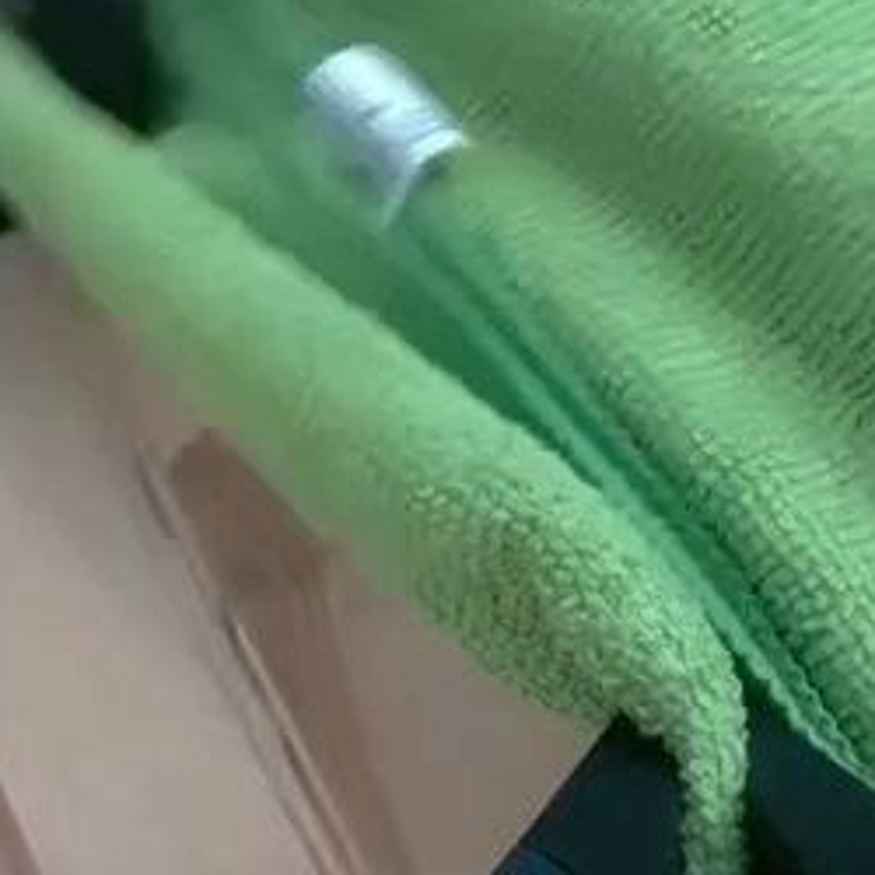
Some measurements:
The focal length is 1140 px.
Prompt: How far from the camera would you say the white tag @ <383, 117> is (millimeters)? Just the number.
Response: 135

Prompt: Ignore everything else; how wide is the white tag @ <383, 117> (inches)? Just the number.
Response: 0.5

